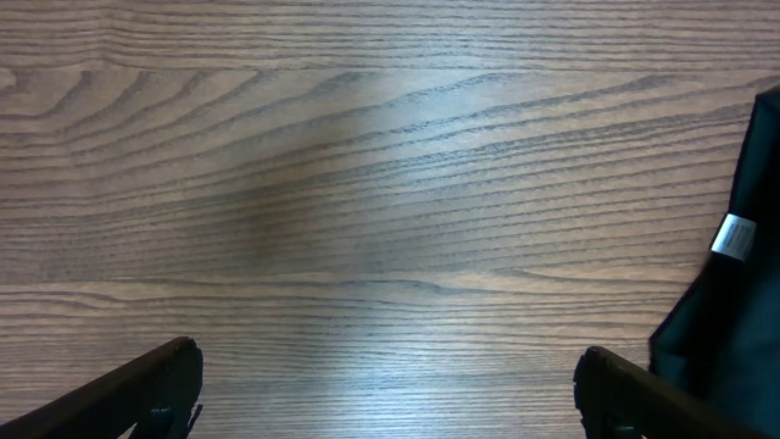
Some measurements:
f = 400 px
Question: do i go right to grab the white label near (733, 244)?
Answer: yes

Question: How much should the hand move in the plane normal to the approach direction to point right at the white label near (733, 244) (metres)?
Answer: right 0.223 metres, down 0.054 metres

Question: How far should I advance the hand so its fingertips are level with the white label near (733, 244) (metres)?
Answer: ~0.153 metres

